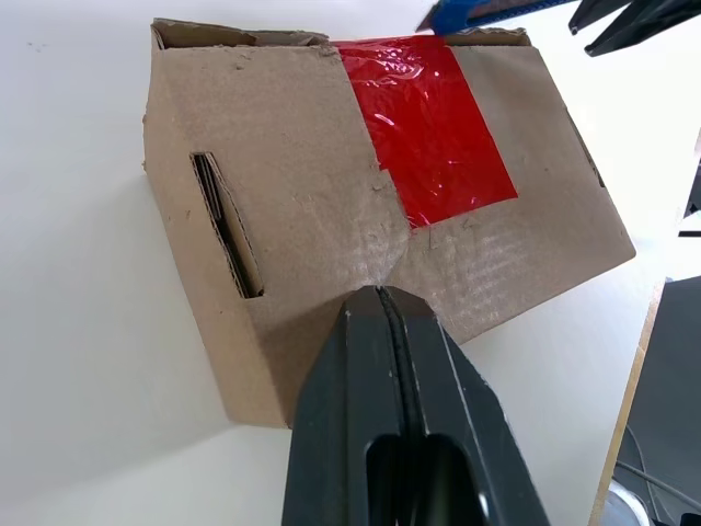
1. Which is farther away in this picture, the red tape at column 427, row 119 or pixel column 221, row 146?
red tape at column 427, row 119
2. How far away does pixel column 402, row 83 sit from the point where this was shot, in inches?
4.9
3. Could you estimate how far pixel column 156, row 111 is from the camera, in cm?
11.0
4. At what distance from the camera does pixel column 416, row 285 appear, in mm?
108
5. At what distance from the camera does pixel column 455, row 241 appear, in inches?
4.6
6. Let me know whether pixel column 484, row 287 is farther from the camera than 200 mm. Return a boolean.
false
